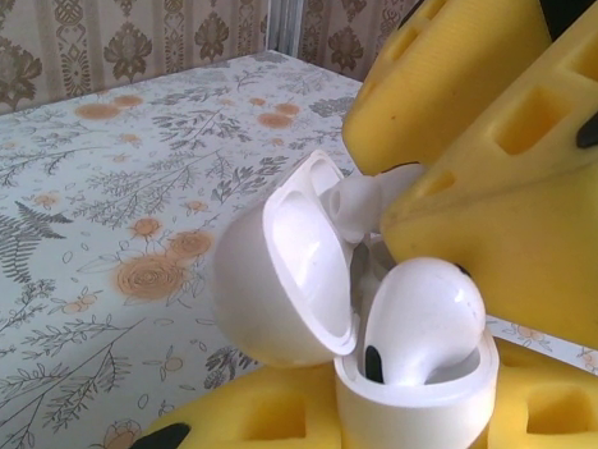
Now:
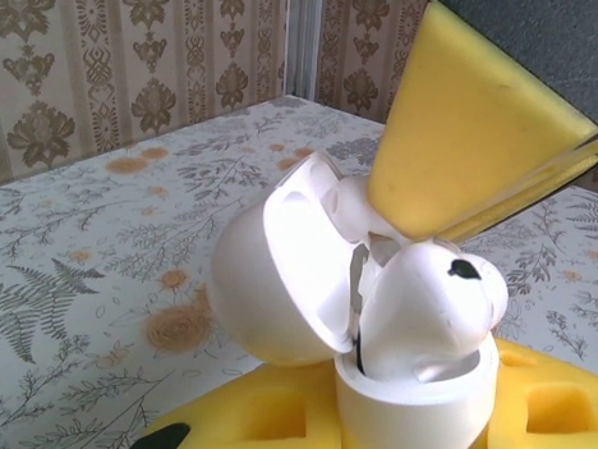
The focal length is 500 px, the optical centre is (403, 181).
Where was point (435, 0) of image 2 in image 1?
moved
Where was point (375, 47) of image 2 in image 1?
[362, 5]
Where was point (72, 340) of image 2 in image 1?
[36, 285]
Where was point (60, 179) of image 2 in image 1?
[26, 122]
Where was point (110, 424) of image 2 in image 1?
[76, 369]
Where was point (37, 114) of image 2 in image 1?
[0, 51]
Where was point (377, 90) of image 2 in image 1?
[362, 49]
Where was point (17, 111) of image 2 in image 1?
out of view
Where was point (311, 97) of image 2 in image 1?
[294, 54]
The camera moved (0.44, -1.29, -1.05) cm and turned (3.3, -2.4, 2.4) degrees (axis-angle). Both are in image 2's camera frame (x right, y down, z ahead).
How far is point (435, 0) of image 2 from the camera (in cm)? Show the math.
In image 1: it moved, so can't triangulate
Estimated depth ≈ 8.2 cm
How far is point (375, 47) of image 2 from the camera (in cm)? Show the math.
In image 1: (362, 5)
Lens distortion: small
With the camera's turn undone = (362, 5) rotated by (-3.3, 2.4, -2.4) degrees = (377, 39)
Shift in y = 39 - 47 = -8 px, too small to triangulate
Estimated depth ≈ 81.4 cm
